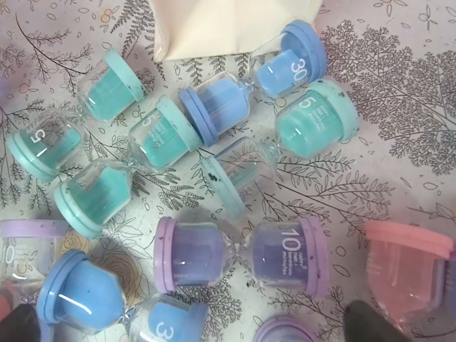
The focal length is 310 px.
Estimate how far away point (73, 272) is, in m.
0.200
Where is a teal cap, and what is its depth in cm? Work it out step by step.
Location: (325, 87)
Edges: (318, 79), (355, 134)
Size in the image = √((355 − 318)² + (134 − 79)²) = 66 px
Actual size ≈ 4.0 cm
Distance = focal length × actual size / size in the image = 310 × 4.0 / 66 = 18.8 cm
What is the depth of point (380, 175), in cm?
22.0
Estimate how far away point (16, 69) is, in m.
0.287
